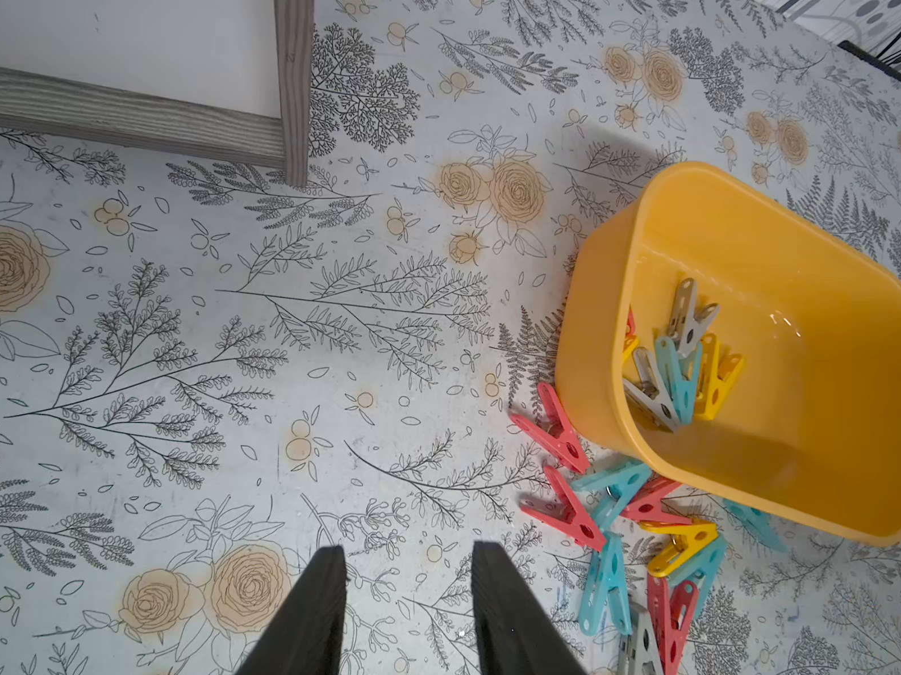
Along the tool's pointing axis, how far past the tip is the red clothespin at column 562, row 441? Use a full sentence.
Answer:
The approach depth from the fingertips to the red clothespin at column 562, row 441 is about 11.6 centimetres.
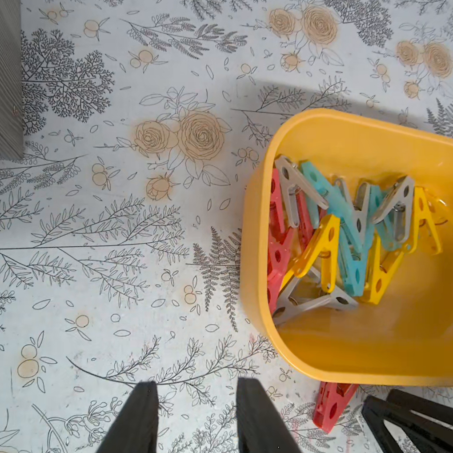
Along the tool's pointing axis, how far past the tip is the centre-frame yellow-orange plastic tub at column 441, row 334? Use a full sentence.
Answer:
The approach depth from the fingertips to the centre-frame yellow-orange plastic tub at column 441, row 334 is about 13.3 centimetres.
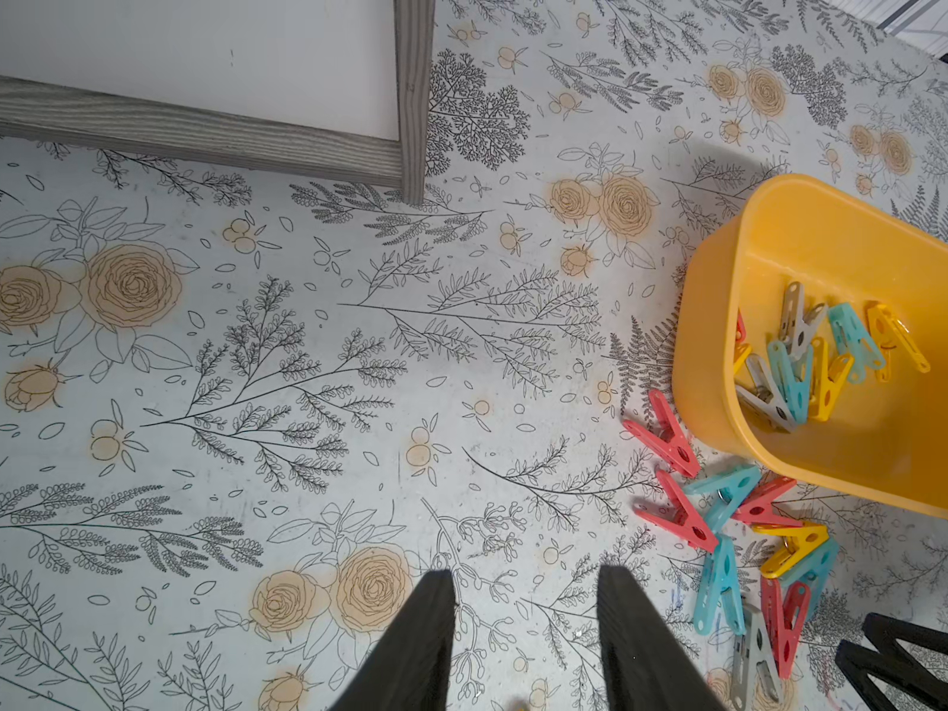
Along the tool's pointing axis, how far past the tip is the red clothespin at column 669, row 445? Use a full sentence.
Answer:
The approach depth from the fingertips to the red clothespin at column 669, row 445 is about 13.3 centimetres.
